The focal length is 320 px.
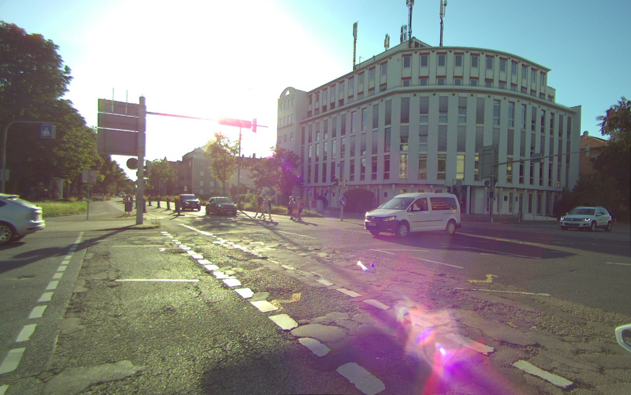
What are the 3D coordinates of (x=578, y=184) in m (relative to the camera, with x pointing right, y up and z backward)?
(35.67, 2.06, -44.31)

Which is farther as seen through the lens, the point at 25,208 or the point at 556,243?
the point at 556,243

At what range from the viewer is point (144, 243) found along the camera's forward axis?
30.4ft

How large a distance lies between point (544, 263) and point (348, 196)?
37454mm

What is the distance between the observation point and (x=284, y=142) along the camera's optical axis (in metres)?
65.0

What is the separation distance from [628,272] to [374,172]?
41384 millimetres

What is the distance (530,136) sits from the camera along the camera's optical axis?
45.5 m

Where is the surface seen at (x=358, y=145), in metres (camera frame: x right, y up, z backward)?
(6.13, 7.85, -48.90)

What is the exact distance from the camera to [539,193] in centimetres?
4704

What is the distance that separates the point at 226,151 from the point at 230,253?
126 feet

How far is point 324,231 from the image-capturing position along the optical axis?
43.1ft

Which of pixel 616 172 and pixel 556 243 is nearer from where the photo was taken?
pixel 556 243

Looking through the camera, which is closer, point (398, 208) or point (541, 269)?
point (541, 269)

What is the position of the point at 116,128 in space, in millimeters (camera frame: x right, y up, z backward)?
(-10318, 3499, -16551)

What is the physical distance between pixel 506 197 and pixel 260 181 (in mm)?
38003

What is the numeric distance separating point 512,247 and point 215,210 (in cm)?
2155

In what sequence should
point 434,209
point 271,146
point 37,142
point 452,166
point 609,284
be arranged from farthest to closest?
1. point 271,146
2. point 452,166
3. point 37,142
4. point 434,209
5. point 609,284

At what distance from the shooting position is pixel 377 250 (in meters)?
9.05

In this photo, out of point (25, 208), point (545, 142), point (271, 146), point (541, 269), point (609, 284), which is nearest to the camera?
point (609, 284)

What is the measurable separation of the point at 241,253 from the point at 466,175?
4026 centimetres

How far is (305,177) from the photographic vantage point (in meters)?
60.6

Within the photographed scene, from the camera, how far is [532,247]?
10023mm

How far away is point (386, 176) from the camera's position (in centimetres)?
4419
